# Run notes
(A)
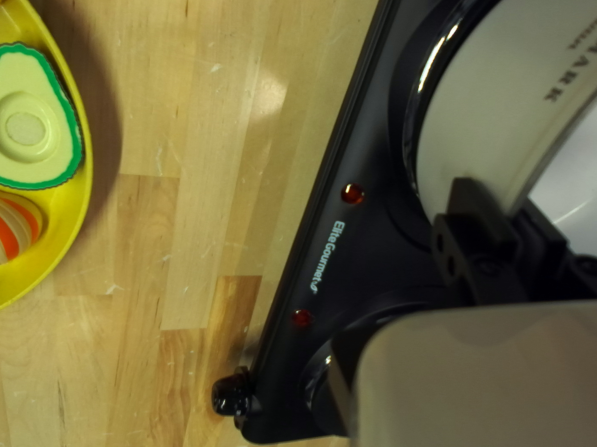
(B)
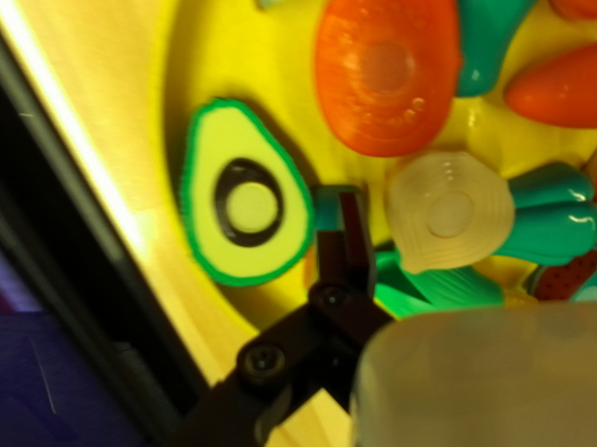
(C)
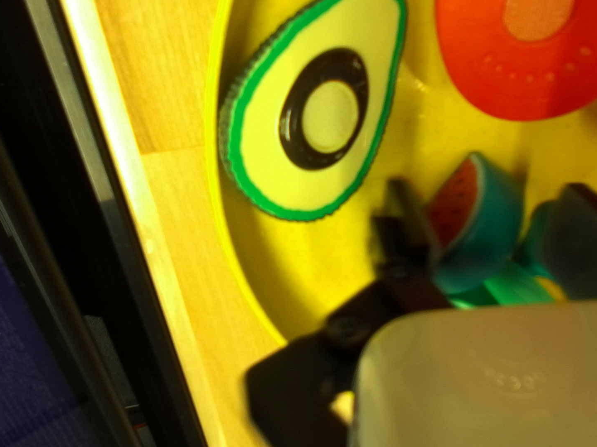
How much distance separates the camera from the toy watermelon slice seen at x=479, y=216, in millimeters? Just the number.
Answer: 131
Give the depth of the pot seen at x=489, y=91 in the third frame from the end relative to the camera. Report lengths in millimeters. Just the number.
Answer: 144
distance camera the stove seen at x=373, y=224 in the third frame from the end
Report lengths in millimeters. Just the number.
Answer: 258
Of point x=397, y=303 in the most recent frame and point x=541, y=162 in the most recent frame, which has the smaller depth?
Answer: point x=397, y=303 in the most recent frame
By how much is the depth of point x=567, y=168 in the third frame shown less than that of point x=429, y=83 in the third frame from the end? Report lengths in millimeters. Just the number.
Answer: 38
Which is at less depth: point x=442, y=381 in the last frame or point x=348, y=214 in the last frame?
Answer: point x=442, y=381 in the last frame
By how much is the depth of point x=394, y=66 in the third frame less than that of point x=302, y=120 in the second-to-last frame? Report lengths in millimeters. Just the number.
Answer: 53
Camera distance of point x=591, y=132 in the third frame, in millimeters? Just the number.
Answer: 158
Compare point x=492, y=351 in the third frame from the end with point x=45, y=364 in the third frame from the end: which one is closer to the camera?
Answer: point x=492, y=351 in the third frame from the end
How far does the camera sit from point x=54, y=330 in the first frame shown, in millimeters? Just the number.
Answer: 311
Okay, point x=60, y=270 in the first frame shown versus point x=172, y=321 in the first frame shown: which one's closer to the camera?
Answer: point x=60, y=270 in the first frame shown
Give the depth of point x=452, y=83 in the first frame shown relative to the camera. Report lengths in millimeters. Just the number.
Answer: 165
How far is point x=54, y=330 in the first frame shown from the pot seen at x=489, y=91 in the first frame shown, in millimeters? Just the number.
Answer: 311
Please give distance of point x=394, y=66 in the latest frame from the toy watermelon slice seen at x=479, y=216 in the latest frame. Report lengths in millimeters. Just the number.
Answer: 51
